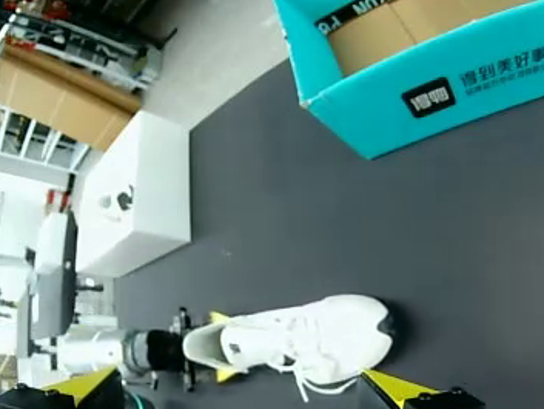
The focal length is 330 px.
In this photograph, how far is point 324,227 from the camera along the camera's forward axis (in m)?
0.468

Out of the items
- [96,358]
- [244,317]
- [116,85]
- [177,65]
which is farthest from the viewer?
[116,85]

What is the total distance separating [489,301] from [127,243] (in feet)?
2.093

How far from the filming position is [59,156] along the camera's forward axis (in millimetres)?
4663

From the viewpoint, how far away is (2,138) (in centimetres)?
354.9

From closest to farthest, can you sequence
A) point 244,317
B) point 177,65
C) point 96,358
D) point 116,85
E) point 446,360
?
point 446,360
point 244,317
point 96,358
point 177,65
point 116,85

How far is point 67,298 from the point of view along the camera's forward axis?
55.99 inches

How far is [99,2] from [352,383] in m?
5.504

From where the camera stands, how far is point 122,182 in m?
0.822

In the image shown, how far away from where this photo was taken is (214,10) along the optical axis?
287.7cm

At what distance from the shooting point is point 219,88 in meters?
2.345

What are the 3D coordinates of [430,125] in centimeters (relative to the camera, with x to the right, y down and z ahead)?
(20.0, -10.5, 37.2)

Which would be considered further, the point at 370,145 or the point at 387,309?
the point at 370,145

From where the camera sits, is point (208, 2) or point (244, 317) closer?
point (244, 317)

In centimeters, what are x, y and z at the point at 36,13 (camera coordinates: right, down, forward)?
(-231.3, -215.2, 230.2)

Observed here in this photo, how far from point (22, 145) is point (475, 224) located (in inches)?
220.92

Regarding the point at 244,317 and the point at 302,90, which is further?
the point at 244,317

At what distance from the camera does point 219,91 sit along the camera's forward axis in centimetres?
233.3

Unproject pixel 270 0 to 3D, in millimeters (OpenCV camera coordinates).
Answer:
(28, -1651, 2264)

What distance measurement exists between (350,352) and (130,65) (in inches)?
152.23

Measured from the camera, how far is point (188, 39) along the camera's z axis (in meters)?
3.039

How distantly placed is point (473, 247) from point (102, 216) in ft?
3.090

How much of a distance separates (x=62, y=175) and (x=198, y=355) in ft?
18.039
